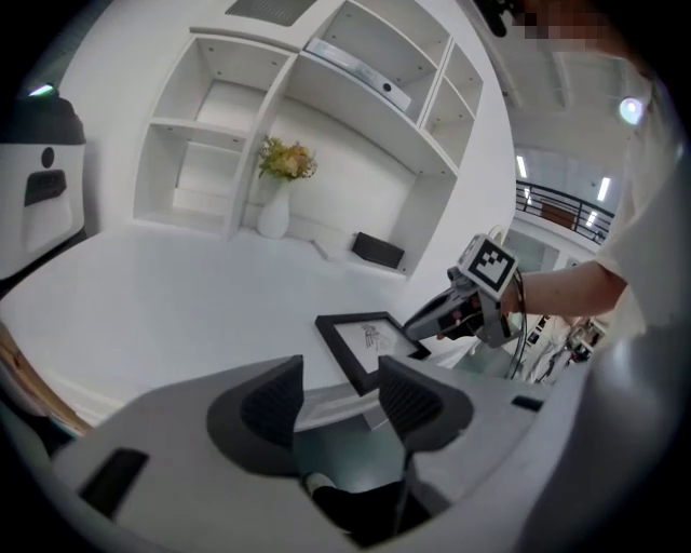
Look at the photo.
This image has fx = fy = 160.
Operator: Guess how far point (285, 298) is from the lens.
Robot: ~0.249 meters
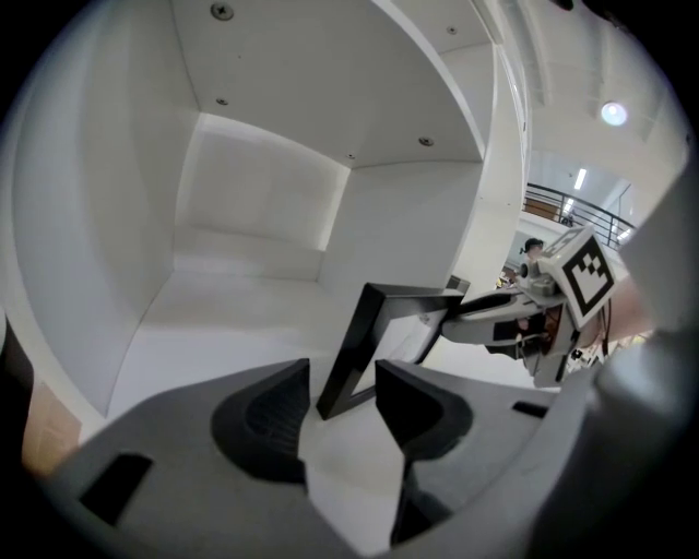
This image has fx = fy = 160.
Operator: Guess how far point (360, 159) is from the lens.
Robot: ~0.221 meters
